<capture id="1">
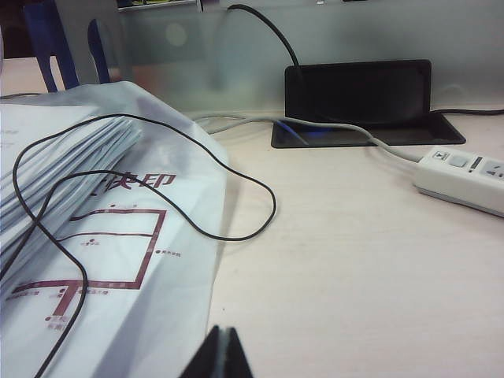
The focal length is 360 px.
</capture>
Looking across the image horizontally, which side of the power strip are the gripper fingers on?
Left
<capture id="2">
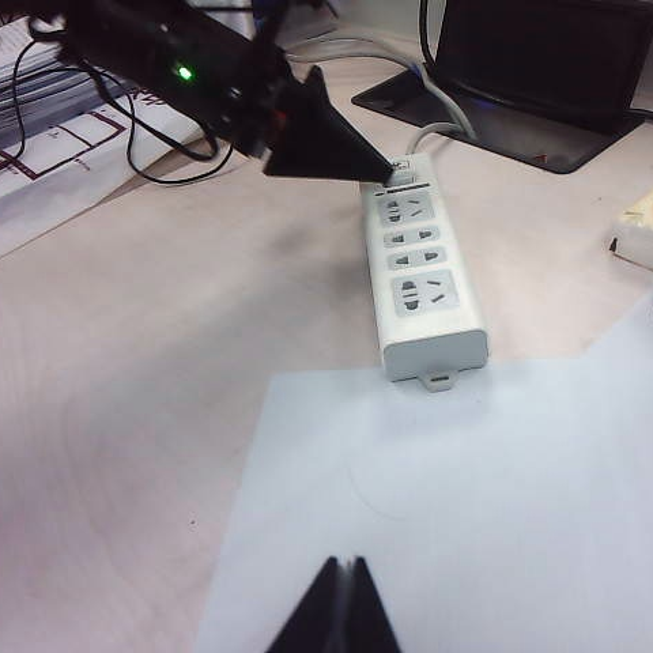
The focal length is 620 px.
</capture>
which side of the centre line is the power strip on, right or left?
Right
